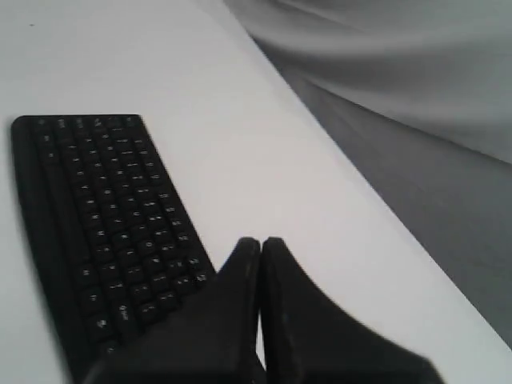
Which way is the keyboard at (x=103, y=208) from the gripper, left or right?
left
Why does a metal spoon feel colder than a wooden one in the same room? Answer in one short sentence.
Metal conducts heat away from your hand faster than wood does.
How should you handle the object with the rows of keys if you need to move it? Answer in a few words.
Grip its edge, avoiding the keys
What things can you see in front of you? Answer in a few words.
Black keyboard, white surface, grey backdrop, dark gripper
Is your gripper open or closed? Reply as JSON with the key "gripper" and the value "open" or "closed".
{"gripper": "closed"}
